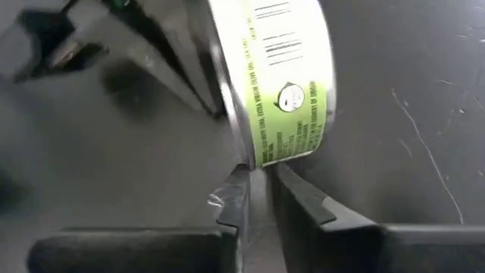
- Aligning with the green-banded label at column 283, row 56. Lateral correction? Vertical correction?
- 0.1 centimeters to the right / 5.2 centimeters up
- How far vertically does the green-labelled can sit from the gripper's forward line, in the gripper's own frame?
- 5.5 centimeters up
